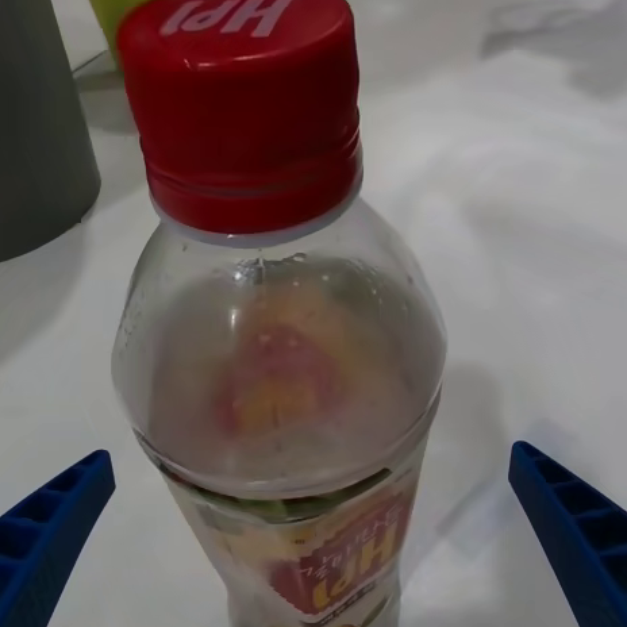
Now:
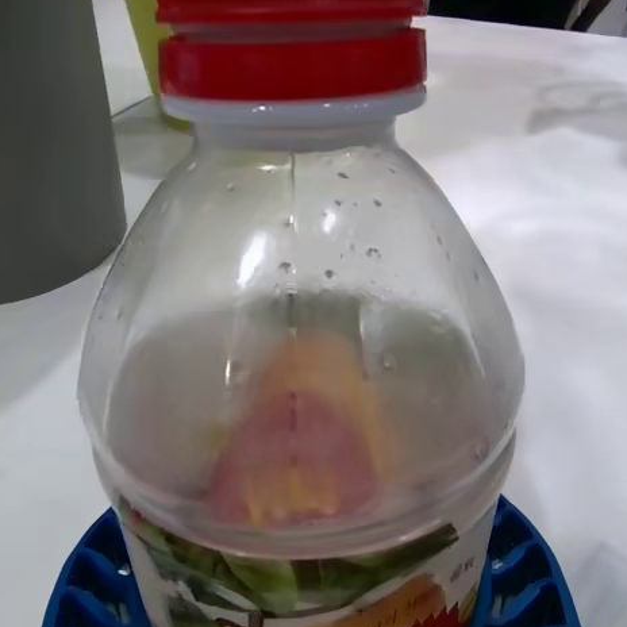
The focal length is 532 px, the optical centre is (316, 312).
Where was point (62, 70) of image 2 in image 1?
[23, 36]
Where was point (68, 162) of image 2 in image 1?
[40, 125]
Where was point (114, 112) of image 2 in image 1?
[74, 68]
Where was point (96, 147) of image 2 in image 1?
[64, 108]
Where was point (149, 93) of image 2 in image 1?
[107, 48]
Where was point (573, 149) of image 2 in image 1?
[524, 71]
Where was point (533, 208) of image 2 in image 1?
[484, 133]
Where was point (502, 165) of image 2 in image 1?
[455, 93]
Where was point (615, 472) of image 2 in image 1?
[547, 359]
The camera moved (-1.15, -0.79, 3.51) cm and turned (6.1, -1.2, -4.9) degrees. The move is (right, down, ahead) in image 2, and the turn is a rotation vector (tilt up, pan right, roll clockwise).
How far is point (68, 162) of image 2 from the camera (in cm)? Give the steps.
Match in image 1: (40, 125)
Lens distortion: small
With the camera's turn undone = (40, 125) rotated by (-6.1, 1.2, 4.9) degrees = (77, 167)
Parallax in x = 77 - 68 = 9 px, too small to triangulate
Estimated depth: about 31.1 cm
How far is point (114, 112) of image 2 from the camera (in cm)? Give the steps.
Match in image 1: (74, 68)
Lens distortion: small
With the camera's turn undone = (74, 68) rotated by (-6.1, 1.2, 4.9) degrees = (116, 117)
Parallax in y = 117 - 112 = 5 px, too small to triangulate
Estimated depth: about 56.4 cm
